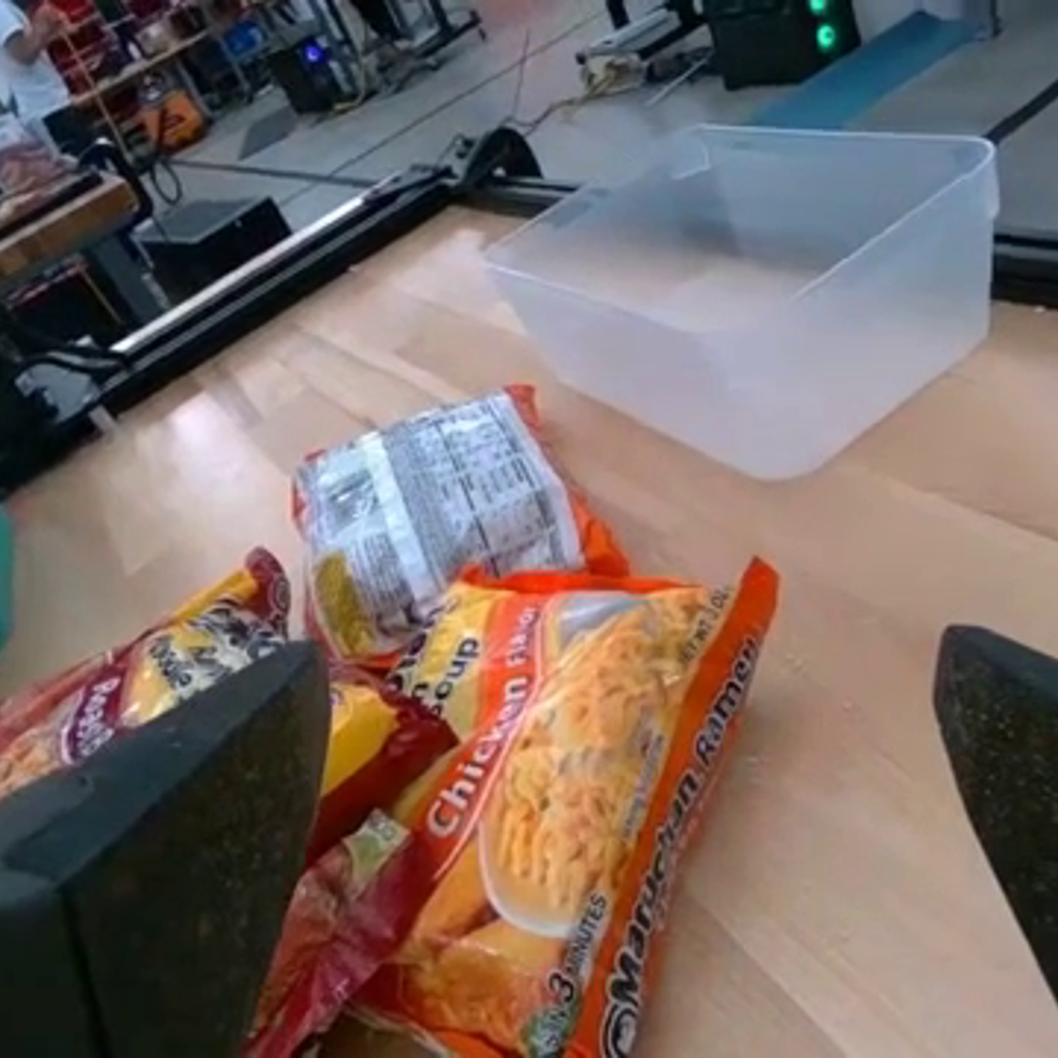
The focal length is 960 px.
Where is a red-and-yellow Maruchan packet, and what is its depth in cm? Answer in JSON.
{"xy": [439, 498], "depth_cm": 33.7}
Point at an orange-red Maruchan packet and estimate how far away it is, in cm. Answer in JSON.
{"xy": [583, 674], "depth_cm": 23.3}
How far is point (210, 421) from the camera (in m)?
0.602
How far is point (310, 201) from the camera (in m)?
4.687
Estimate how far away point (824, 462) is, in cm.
33.0
